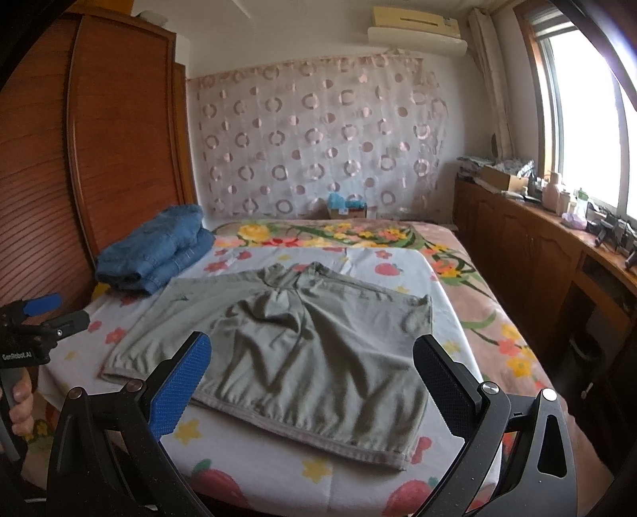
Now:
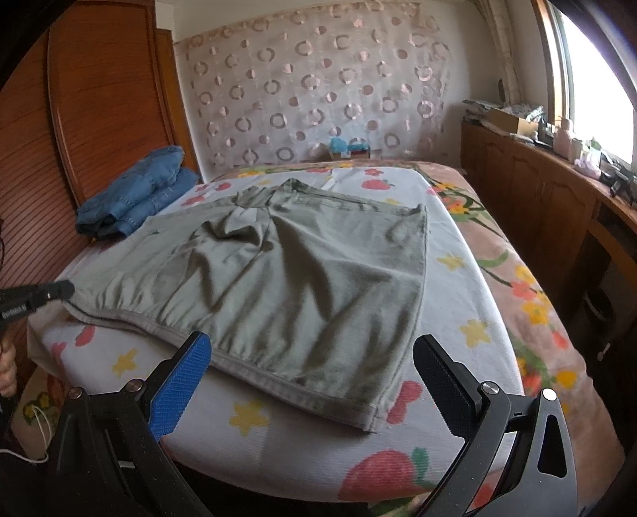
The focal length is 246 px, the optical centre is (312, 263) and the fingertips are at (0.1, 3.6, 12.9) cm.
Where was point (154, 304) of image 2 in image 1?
[208, 379]
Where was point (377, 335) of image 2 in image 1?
[402, 409]
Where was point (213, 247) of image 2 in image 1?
[255, 330]
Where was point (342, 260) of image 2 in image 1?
[372, 352]
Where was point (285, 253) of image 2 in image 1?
[322, 341]
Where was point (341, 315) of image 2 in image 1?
[376, 395]
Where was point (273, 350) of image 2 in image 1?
[330, 422]
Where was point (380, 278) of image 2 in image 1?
[401, 367]
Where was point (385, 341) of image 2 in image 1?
[407, 412]
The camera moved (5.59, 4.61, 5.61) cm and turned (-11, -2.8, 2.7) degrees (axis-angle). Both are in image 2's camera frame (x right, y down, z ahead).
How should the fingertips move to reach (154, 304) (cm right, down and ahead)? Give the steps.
Same point in image 1: (208, 379)
Lens distortion: too large to triangulate
Estimated depth ≈ 20.2 cm
Right of the camera ≈ -15.4 cm
Down from the camera ≈ 3.9 cm
From the fingertips = (right, down, depth) - fingertips = (-15.4, 3.9, 20.2) - (0.1, 3.6, 12.9) = (-15.5, 0.3, 7.3) cm
Between the fingers? no
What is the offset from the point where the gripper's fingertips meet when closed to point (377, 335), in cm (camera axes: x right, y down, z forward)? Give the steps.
Same point in image 1: (402, 409)
Lens distortion: too large to triangulate
Estimated depth ≈ 14.7 cm
Right of the camera ≈ 4.1 cm
Down from the camera ≈ 4.6 cm
From the fingertips = (right, down, depth) - fingertips = (4.1, 4.6, 14.7) - (0.1, 3.6, 12.9) = (4.0, 1.0, 1.8) cm
Between the fingers? maybe
